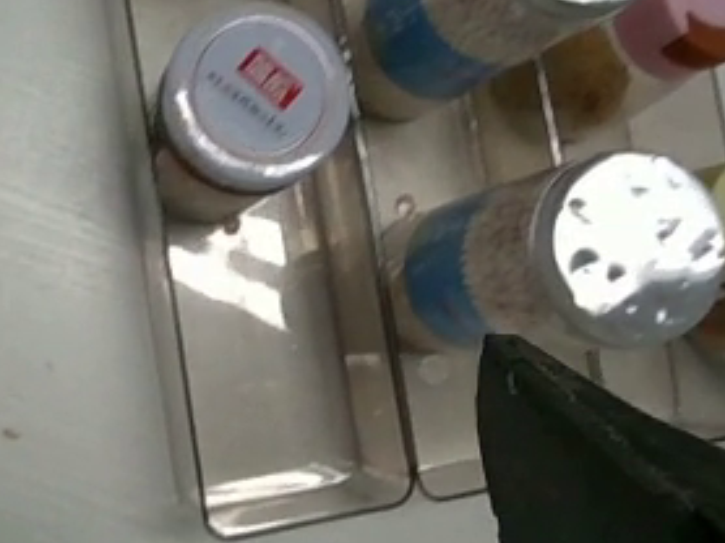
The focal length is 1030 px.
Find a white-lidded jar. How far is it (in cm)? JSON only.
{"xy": [254, 87], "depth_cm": 33.3}
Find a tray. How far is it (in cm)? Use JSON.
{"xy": [301, 413], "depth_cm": 42.2}
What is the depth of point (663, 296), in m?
0.295
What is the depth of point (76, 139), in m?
0.416
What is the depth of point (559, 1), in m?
0.300
